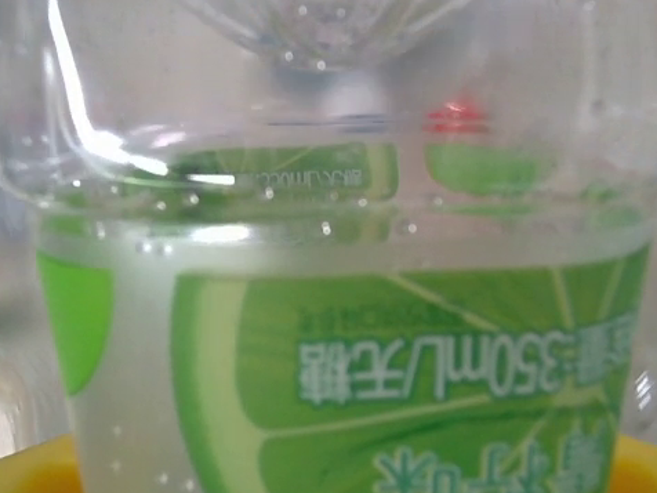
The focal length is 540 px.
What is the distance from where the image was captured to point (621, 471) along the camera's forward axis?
69 mm

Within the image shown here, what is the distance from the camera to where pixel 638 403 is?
255 millimetres

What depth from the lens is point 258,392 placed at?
0.119 feet

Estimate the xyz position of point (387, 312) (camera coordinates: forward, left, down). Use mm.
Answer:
(37, -4, 5)

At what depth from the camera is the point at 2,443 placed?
9.34 inches

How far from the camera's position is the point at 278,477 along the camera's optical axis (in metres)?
0.037

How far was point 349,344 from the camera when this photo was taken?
0.037 meters

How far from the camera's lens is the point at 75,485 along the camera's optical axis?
69 millimetres

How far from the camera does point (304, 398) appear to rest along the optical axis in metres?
0.036

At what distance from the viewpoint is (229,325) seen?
3.7 cm

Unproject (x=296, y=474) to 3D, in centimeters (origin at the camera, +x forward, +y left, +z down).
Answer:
(3.6, 0.2, 1.5)

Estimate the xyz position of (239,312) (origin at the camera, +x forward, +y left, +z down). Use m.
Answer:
(0.037, 0.006, 0.004)

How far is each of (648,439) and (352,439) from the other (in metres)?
0.270
